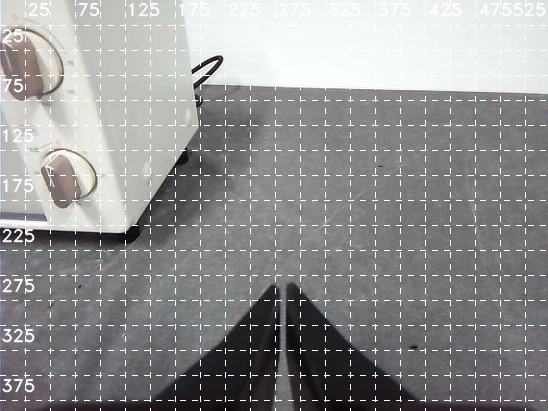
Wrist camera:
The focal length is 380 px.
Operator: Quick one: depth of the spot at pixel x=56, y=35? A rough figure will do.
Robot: Its depth is about 22 centimetres.
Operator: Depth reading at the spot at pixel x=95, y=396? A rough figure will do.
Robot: Maybe 22 centimetres.
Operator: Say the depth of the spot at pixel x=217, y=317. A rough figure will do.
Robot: About 26 centimetres from the camera.
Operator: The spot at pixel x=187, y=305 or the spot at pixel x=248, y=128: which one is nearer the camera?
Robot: It looks like the spot at pixel x=187, y=305 is nearer.
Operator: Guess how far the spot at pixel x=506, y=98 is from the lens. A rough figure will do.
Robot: 63 centimetres.
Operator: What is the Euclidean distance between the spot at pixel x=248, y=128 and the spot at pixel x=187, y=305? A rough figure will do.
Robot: Looks like 31 centimetres.
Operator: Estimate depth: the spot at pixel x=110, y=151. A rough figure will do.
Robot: The spot at pixel x=110, y=151 sits about 26 centimetres away.
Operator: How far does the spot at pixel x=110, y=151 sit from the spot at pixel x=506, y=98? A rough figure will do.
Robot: It's about 62 centimetres.
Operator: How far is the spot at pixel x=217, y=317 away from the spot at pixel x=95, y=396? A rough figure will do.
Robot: It comes to 8 centimetres.
